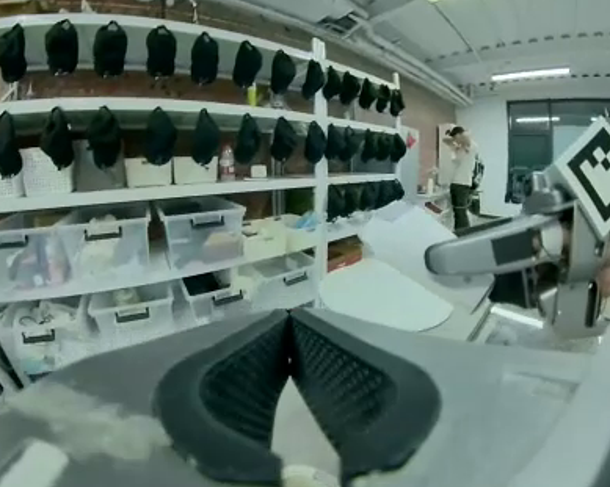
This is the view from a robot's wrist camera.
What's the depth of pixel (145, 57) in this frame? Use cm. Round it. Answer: About 99 centimetres
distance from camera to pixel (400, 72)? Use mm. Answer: About 2827 millimetres
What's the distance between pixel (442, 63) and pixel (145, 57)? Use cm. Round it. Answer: About 420 centimetres
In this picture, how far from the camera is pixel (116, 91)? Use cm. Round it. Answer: About 111 centimetres
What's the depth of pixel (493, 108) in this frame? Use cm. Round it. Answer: About 384 centimetres
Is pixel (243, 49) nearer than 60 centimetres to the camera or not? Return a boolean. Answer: False
